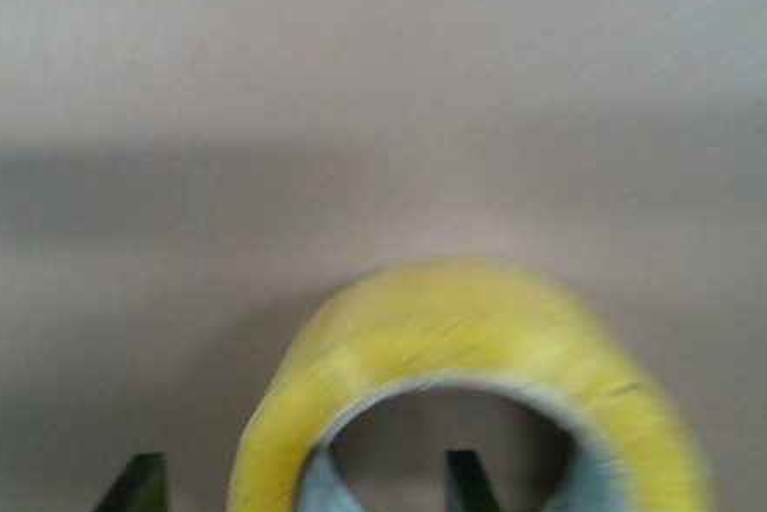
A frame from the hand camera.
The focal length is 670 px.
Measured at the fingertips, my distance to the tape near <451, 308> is 0.056m.
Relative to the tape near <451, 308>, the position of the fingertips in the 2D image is lower.
